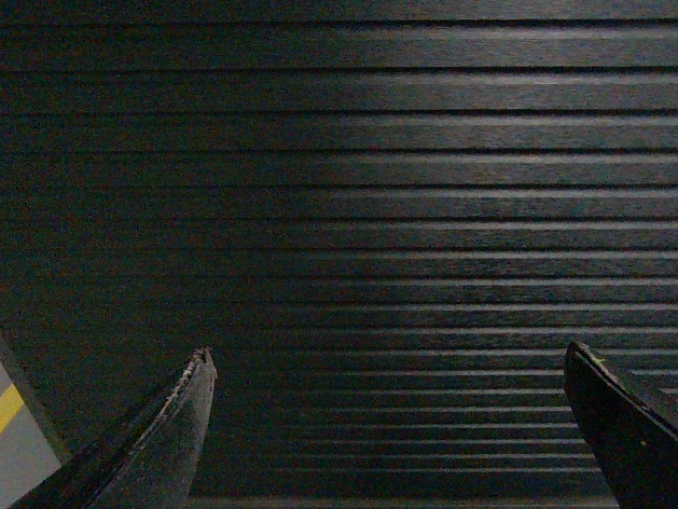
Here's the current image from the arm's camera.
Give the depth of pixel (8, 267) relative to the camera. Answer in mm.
It's roughly 312 millimeters from the lens.

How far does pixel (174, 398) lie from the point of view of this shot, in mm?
That's 82 millimeters.

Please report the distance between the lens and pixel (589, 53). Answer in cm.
That's 23.5 centimeters.

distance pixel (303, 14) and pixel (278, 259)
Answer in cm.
It comes to 15.2 centimeters.

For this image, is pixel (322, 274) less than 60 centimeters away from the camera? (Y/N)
Y

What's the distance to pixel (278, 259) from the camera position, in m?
0.306 meters, roughly.

